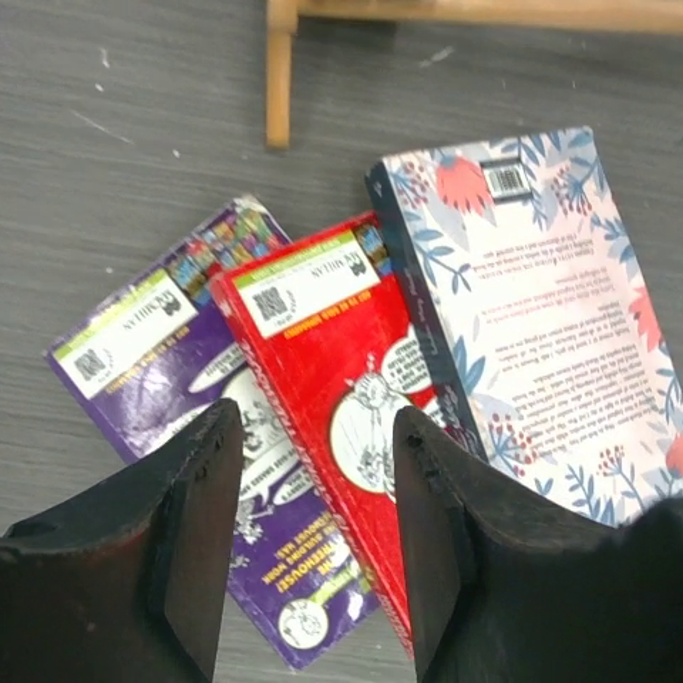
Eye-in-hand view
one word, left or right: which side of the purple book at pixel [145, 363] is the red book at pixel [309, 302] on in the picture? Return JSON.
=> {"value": "right"}
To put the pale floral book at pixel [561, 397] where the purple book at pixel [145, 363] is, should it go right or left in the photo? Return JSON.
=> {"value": "left"}
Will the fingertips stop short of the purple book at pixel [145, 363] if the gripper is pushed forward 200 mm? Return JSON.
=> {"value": false}
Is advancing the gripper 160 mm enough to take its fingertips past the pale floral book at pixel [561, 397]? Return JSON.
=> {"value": true}
